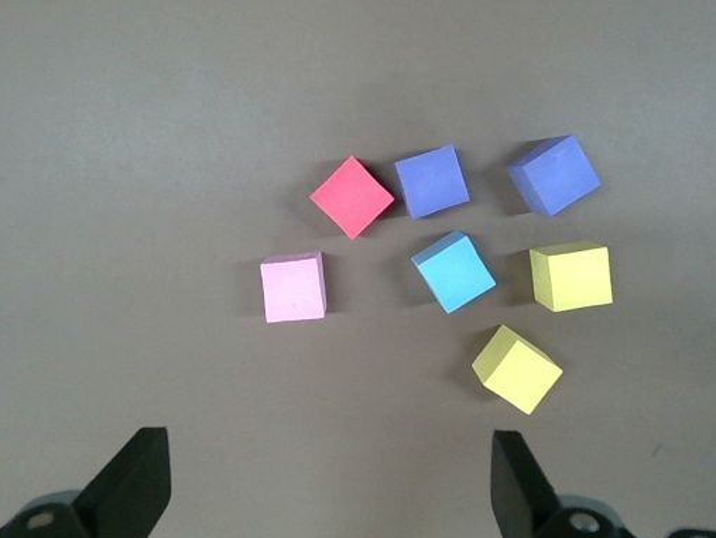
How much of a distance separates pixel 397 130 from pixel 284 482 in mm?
433

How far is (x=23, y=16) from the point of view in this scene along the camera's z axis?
22.46 inches

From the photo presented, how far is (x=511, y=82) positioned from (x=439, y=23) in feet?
0.331

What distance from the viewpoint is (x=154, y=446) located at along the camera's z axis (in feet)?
0.465

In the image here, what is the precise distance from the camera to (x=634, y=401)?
650 mm

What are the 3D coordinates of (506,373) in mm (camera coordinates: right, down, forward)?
(156, 110, 576)

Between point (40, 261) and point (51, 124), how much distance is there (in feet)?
0.499

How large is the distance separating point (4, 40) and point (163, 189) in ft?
0.739

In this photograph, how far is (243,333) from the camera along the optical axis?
0.631 m

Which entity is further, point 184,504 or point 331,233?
point 184,504

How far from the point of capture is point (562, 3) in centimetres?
57.5

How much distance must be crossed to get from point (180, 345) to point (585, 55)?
0.556 metres

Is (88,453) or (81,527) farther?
(88,453)

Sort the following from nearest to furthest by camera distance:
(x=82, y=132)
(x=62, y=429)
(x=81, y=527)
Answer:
(x=81, y=527), (x=82, y=132), (x=62, y=429)

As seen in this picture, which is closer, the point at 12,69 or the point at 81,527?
the point at 81,527

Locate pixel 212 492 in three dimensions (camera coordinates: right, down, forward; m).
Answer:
(-0.175, 0.268, 0.664)

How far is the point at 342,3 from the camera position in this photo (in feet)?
1.877

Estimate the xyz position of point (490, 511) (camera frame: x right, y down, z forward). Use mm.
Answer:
(162, 297, 671)

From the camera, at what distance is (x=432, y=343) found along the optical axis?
63.6 centimetres

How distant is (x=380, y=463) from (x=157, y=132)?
459 millimetres

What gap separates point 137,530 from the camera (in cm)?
13.4

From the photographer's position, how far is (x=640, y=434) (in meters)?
0.656

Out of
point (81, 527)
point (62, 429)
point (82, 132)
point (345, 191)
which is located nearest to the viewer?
point (81, 527)
